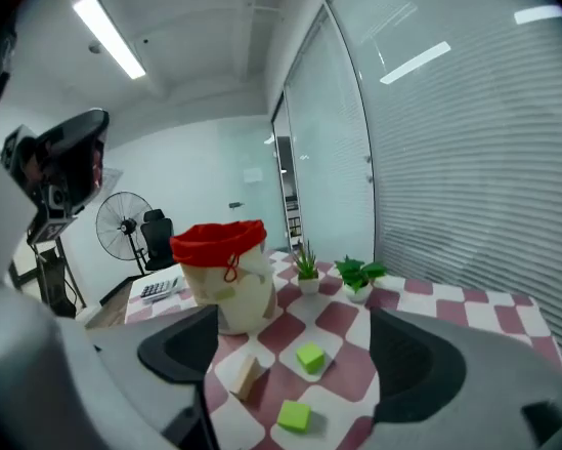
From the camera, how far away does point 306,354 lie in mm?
166

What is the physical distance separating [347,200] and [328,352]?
2.810 ft

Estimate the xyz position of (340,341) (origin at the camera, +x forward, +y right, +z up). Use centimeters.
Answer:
(19.9, 9.4, -18.8)

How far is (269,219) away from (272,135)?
4.561 ft

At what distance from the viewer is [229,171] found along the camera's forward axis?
2.323 meters

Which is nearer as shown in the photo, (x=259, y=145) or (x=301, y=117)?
(x=301, y=117)

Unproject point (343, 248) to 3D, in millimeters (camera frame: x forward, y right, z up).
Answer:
(1022, 439, -164)

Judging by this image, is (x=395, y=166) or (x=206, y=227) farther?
(x=395, y=166)

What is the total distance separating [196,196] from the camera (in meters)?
2.295

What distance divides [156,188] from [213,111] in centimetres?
155.3

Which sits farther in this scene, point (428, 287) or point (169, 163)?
point (169, 163)

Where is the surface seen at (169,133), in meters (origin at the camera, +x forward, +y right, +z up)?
(2.048, -1.837, 1.505)

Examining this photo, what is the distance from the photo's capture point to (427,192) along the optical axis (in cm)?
40.7

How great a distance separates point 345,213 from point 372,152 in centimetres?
41.7

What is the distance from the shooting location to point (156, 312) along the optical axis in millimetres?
327

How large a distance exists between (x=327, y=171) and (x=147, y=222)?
106.85 inches

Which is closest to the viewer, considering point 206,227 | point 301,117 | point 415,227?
point 206,227

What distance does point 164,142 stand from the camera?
81.07 inches

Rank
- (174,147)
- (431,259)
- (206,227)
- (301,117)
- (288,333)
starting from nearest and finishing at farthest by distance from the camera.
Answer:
(288,333) → (206,227) → (431,259) → (301,117) → (174,147)

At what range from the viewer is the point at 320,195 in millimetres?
1238

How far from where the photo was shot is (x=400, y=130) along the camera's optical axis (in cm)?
45.0

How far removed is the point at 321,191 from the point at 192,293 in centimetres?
114.7

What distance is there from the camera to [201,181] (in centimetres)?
227.3
